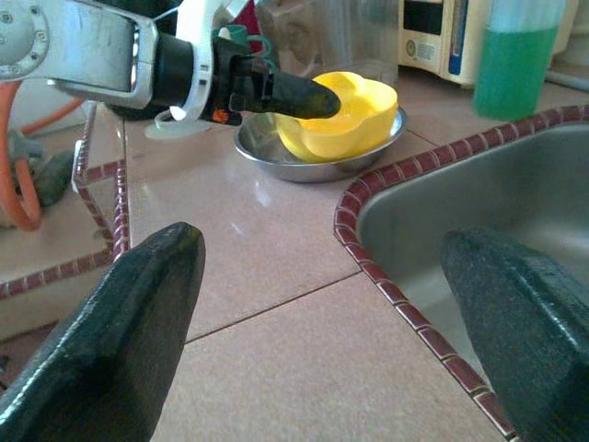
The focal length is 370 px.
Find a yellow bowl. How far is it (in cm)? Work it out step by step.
Pixel: (359, 128)
Edge pixels: (277, 125), (396, 105)
Size in the image = sqrt((396 - 277)^2 + (125 - 105)^2) = 121 px
Actual size: about 10.1 cm
Depth = focal length * actual size / size in the image = 370 * 10.1 / 121 = 30.9 cm
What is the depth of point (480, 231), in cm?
8.7
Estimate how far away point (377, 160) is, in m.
0.341
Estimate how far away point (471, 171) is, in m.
0.353
